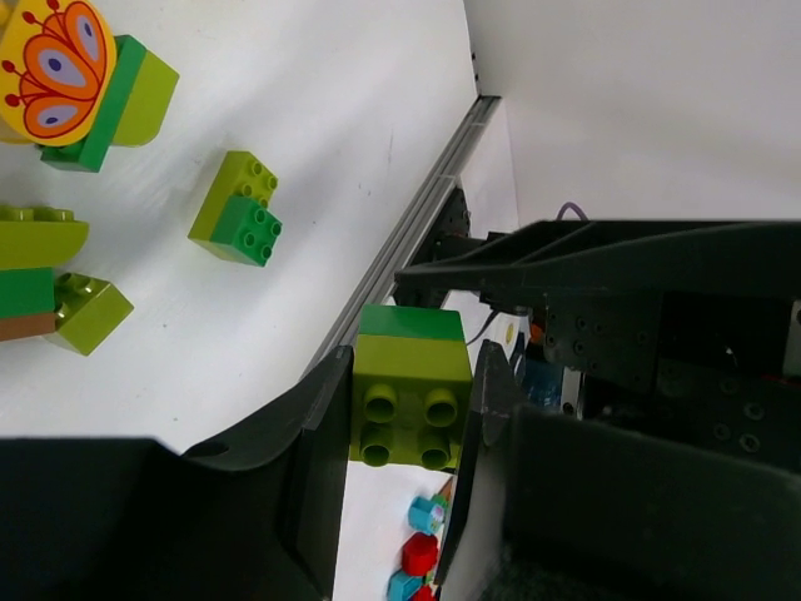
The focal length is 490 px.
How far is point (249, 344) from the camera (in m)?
0.361
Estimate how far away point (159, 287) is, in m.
0.288
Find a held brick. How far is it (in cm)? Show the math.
Location: (412, 377)
Opposite edges: (407, 463), (414, 338)
Apparent span = sqrt((414 - 407)^2 + (463 - 338)^2) = 125 px
Real span ≈ 3.6 cm
Depth = focal length * real span / apparent span = 490 * 3.6 / 125 = 14.1 cm
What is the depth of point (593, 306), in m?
0.192
